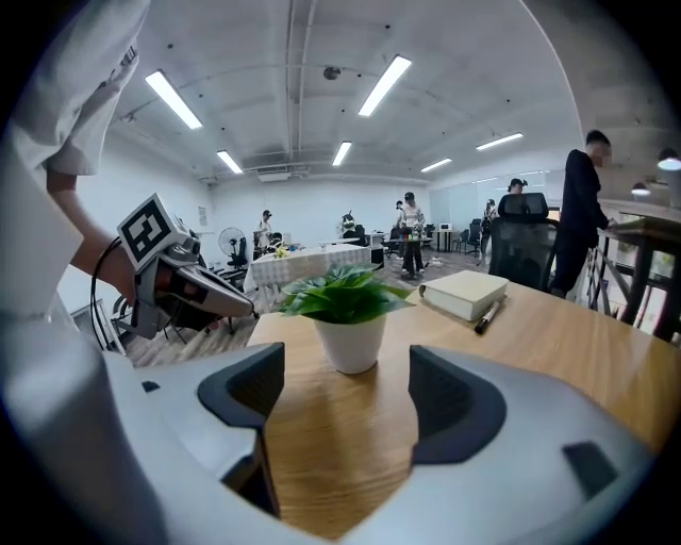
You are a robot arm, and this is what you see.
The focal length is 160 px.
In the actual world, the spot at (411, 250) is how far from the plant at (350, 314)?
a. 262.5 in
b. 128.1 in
b
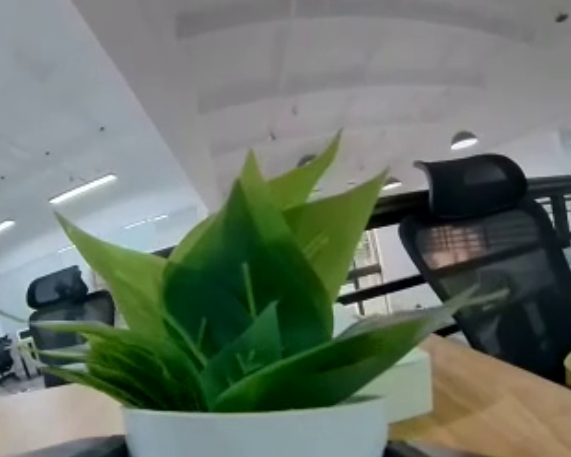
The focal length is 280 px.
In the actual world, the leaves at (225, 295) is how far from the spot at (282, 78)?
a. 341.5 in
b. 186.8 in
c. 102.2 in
b
